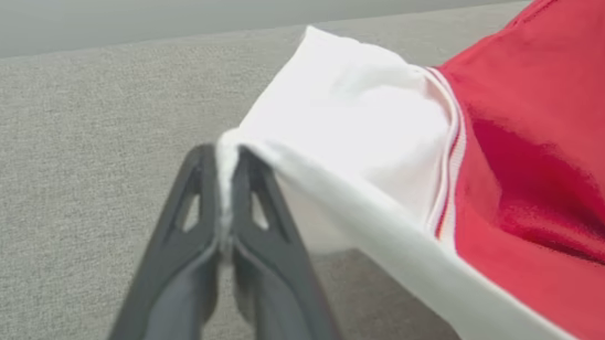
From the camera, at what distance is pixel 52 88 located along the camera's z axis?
0.375 metres

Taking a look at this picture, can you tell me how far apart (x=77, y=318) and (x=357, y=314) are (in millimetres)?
138

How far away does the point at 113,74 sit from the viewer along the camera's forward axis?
0.399m

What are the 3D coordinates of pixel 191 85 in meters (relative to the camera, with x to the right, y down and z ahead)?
(-0.083, -0.064, 0.393)

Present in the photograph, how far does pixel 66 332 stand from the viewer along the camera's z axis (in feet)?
0.813

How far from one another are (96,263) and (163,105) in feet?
0.447

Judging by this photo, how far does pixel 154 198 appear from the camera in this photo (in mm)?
309

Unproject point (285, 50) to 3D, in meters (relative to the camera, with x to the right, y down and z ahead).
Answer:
(-0.014, -0.101, 0.451)

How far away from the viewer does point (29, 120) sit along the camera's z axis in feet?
1.122

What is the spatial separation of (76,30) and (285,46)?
33.1 cm

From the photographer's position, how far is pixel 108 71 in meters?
0.401

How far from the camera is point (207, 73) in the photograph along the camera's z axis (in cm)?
40.8

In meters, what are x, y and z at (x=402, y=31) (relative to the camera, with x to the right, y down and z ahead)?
(0.089, -0.127, 0.502)

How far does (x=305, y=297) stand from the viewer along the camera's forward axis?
7.5 centimetres

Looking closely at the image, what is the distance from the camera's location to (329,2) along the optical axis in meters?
0.735
